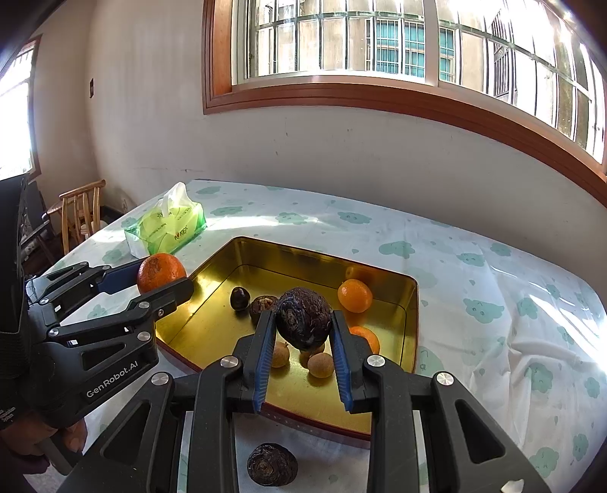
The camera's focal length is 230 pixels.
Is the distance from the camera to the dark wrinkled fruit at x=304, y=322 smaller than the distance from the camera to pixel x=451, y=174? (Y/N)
Y
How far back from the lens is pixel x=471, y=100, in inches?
15.1 in
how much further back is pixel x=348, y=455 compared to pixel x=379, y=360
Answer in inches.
2.4 in
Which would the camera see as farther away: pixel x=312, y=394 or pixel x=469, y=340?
pixel x=469, y=340
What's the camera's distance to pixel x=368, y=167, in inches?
22.5 in
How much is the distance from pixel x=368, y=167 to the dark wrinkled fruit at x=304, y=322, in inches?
22.2 in
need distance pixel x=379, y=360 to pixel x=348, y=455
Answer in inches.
5.4 in
